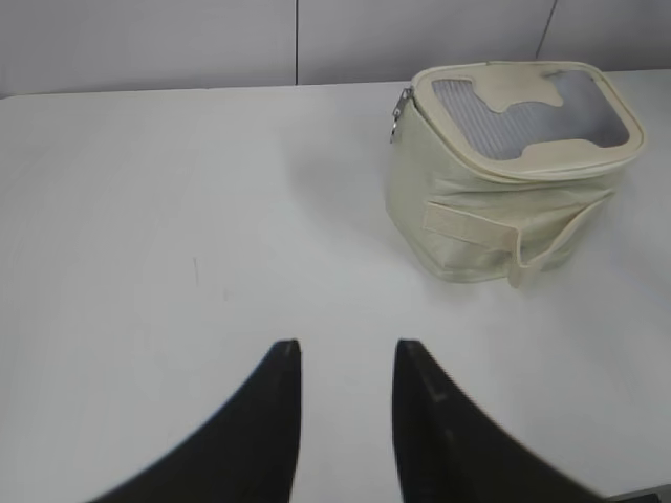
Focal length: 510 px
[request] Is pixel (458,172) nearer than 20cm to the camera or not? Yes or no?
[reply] no
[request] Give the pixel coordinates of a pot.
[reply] I don't see any pot in this image.
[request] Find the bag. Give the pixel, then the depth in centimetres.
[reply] (504,179), 38.3cm
